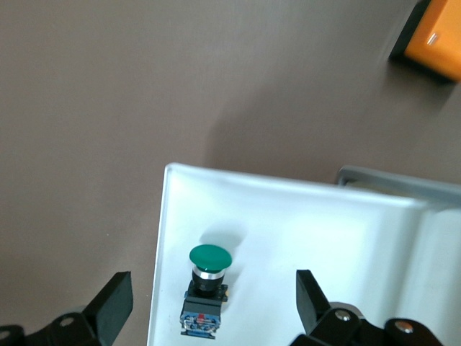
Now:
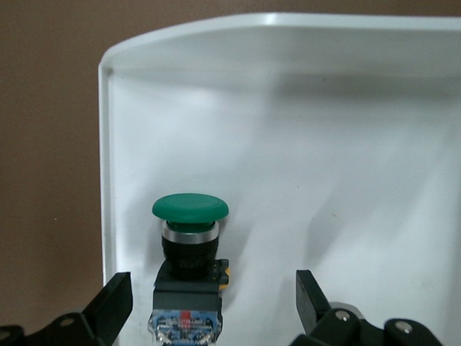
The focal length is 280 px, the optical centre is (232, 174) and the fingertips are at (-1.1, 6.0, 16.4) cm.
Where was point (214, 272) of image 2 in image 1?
[219, 293]
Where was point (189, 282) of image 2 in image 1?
[205, 298]
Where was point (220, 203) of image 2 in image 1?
[228, 258]
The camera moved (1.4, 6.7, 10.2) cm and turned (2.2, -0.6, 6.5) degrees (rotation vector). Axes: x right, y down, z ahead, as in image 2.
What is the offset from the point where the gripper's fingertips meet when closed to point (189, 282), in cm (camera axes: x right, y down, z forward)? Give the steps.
Same point in image 1: (205, 298)
Lens distortion: small
Without the rotation = (205, 298) rotated by (-2.2, 0.6, -6.5) degrees = (223, 313)
Disparity in x = 223 - 189 = 34 px
Pixels from centre = 223 - 232 = -9 px
Depth = (focal length * move right - pixels from centre * move ahead) / disparity = (280 * 1.4 - (-9) * 10.2) / 34 = (392 - (-91.8)) / 34 = 483.8 / 34 = 14.2 cm
Right of the camera = (x - centre x) * depth / focal length = (189 - 232) * 14.2 / 280 = -2.2 cm
Down from the camera = (y - centre y) * depth / focal length = (282 - 174) * 14.2 / 280 = 5.5 cm
Offset = (right, down, depth) - fingertips = (-2.2, 5.5, 14.2) - (-1.1, 6.0, 16.4) = (-1.1, -0.5, -2.2) cm
Between the fingers? yes
